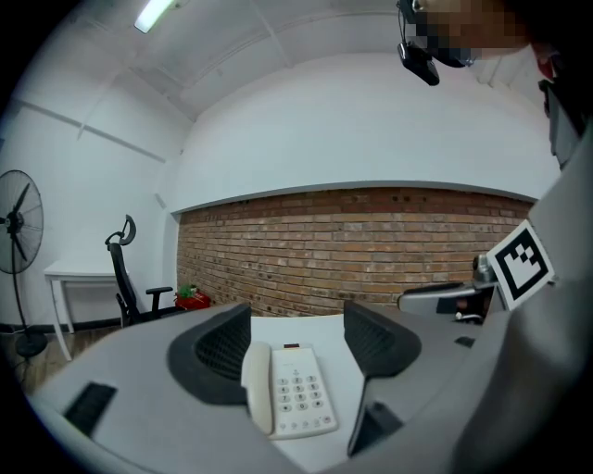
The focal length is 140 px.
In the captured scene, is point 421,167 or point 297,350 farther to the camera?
point 421,167

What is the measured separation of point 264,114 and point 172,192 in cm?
151.8

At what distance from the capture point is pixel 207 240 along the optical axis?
1.253 metres

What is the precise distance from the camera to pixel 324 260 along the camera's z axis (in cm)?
83.0

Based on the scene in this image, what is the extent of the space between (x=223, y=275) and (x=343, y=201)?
3.678 ft

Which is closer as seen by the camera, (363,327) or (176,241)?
(363,327)

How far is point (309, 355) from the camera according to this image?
0.269 metres

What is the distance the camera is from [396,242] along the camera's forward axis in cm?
69.6

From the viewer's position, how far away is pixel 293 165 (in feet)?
2.690

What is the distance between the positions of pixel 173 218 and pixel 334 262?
6.533 feet

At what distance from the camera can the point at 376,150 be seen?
2.123 feet

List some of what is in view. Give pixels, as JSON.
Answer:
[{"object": "telephone", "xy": [287, 389]}]

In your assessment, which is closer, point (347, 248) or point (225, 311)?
point (225, 311)

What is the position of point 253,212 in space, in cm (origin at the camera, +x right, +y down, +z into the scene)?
(-34.9, -18.8, 106.6)

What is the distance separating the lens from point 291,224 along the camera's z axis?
936mm

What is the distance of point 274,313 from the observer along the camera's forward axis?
0.907 metres

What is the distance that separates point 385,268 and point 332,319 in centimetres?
41.7

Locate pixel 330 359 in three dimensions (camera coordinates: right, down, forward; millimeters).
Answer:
(91, 347, 312)
